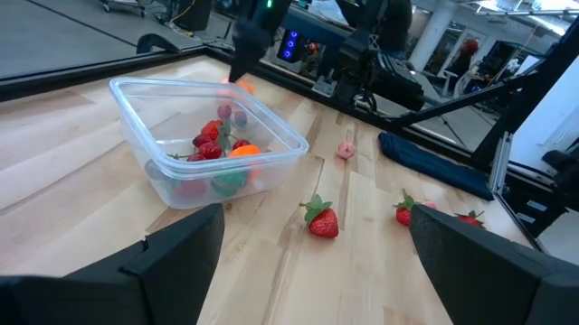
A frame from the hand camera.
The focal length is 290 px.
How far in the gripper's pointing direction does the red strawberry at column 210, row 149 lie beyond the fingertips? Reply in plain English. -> Counting only the direction the gripper points, the red strawberry at column 210, row 149 is ahead of the jaw tips by 25.6 centimeters.
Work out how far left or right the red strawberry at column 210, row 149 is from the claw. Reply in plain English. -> Seen from the wrist camera, the red strawberry at column 210, row 149 is offset from the fingertips by 11.4 centimeters to the left.
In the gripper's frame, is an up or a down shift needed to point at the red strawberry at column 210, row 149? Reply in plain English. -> To aim directly at the red strawberry at column 210, row 149, the end effector must shift, in its own frame, down.
